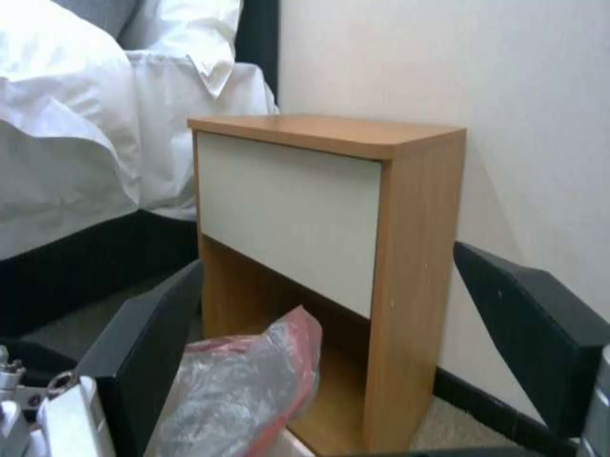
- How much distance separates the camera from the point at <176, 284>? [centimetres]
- 10.2 centimetres
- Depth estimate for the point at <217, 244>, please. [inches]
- 24.6 inches
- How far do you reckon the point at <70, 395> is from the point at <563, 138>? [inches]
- 24.8 inches
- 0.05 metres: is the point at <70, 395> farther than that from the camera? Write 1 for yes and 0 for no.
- 1
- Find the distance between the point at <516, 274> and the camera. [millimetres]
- 90 millimetres
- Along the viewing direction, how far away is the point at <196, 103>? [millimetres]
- 643 millimetres
